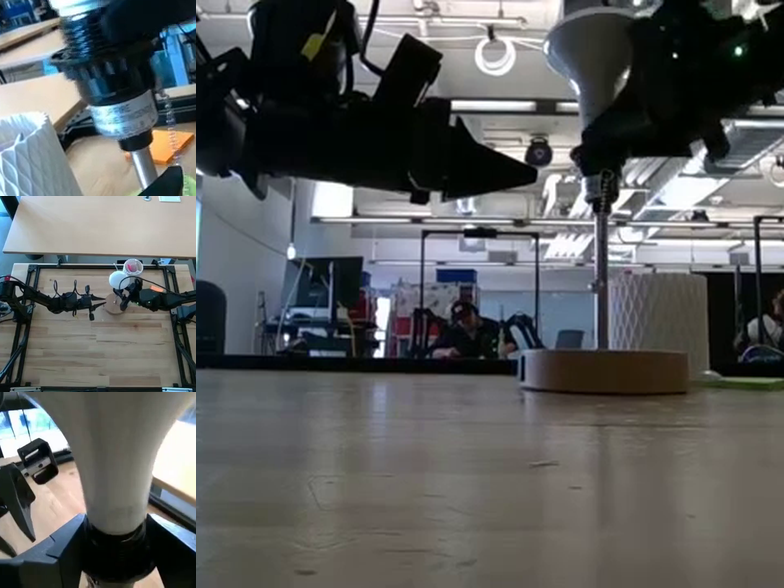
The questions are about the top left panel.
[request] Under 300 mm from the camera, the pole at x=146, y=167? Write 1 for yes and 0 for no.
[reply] 1
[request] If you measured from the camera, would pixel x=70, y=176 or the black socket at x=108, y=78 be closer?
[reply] the black socket at x=108, y=78
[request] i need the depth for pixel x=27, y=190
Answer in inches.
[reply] 13.6 in
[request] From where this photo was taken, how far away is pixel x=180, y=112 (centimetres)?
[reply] 53.2 cm
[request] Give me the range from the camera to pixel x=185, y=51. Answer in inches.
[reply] 80.7 in
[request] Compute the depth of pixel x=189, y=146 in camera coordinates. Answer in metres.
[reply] 0.462 m
